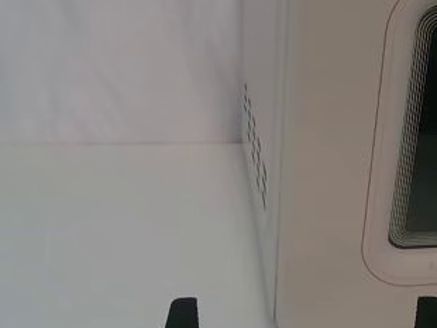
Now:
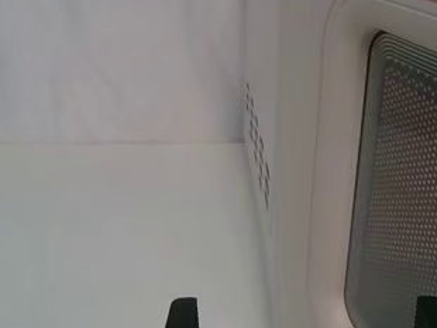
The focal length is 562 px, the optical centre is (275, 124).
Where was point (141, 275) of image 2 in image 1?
[141, 274]
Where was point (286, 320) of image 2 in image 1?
[288, 318]
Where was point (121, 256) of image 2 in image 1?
[121, 256]
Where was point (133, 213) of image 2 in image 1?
[132, 213]
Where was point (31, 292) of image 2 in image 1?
[31, 291]
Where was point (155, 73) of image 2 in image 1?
[154, 74]
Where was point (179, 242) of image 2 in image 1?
[179, 242]
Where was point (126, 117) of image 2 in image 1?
[124, 118]
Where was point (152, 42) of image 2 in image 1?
[151, 43]
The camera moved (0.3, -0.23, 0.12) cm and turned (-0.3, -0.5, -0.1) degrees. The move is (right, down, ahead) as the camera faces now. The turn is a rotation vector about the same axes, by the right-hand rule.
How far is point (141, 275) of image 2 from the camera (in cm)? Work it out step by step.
In image 1: (141, 274)
Lens distortion: small
Corrected for the turn = (141, 274) rotated by (0.3, 0.5, 0.1) degrees = (146, 270)
Disparity in x = 146 − 141 = 5 px, too small to triangulate
Depth by eye ≈ 38.1 cm
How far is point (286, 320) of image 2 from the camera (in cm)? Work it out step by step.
In image 1: (288, 318)
Lens distortion: small
Corrected for the turn = (288, 318) rotated by (0.3, 0.5, 0.1) degrees = (293, 315)
Disparity in x = 293 − 286 = 7 px, too small to triangulate
Depth by eye ≈ 30.2 cm
